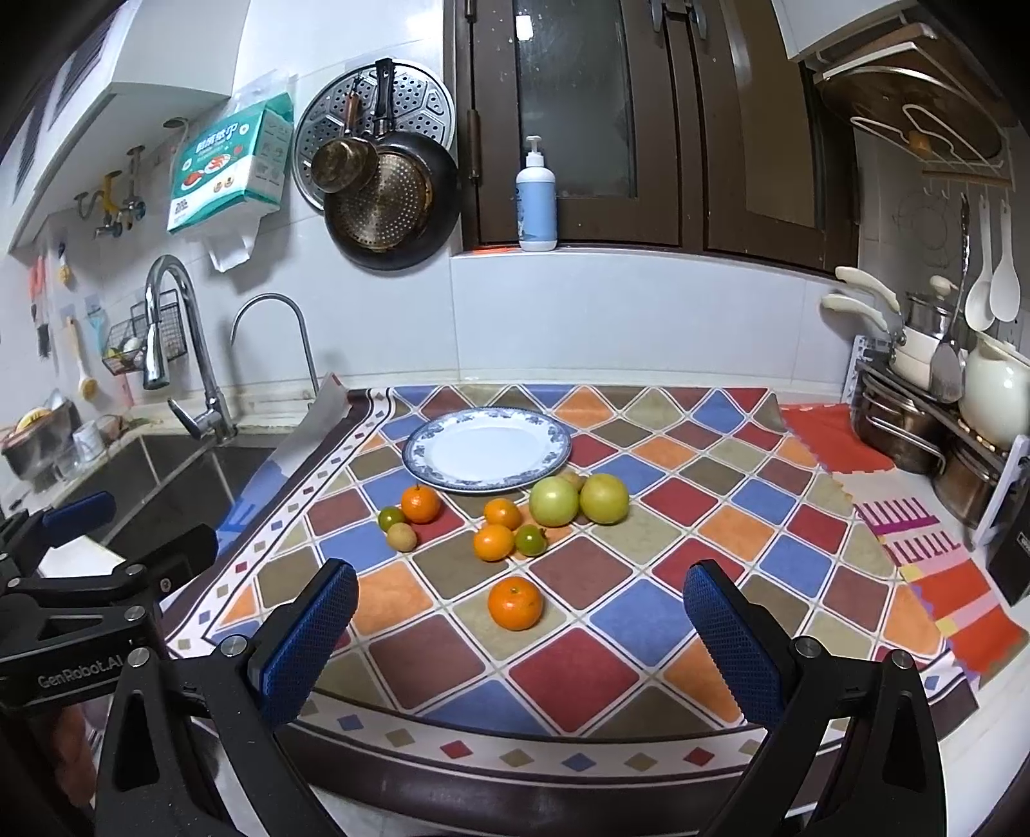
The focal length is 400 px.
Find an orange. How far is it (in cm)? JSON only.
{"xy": [513, 602], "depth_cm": 27.2}
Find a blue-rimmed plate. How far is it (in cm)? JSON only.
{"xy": [484, 449], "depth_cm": 52.7}
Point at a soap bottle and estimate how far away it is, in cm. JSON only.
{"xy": [534, 184], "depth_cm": 49.1}
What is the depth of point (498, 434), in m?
0.56
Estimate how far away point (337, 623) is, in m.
0.09
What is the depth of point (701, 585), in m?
0.10
